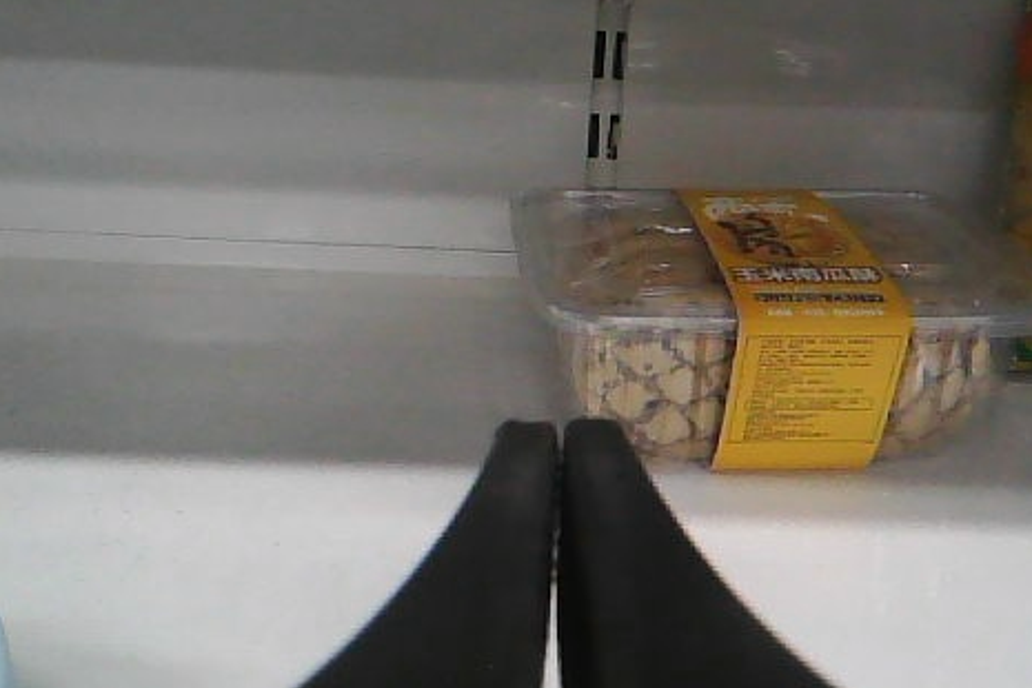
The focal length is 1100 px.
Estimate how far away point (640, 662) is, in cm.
7.2
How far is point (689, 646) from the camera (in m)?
0.075
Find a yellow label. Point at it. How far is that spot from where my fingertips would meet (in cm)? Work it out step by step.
Where the fingertips would meet: at (562, 495), depth ≈ 12.0 cm
Yellow label: at (822, 316), depth ≈ 44.8 cm
Ahead = object depth - fingertip depth = 44.8 - 12.0 = 32.8 cm
Right of the fingertips ≈ 10.6 cm
Down from the fingertips ≈ 0.9 cm
Total distance = sqrt(ahead^2 + right^2 + down^2) = sqrt(32.8^2 + 10.6^2 + 0.9^2) = 34.5 cm
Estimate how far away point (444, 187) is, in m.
0.662
